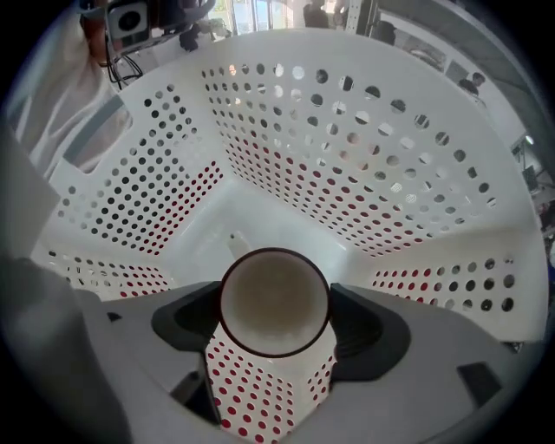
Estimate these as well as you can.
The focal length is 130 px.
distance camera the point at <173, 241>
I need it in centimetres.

20.4

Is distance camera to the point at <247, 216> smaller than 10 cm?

No

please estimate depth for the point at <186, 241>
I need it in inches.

8.4

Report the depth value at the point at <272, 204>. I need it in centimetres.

23.1

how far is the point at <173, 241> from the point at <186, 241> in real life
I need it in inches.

1.1

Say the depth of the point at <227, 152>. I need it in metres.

0.191

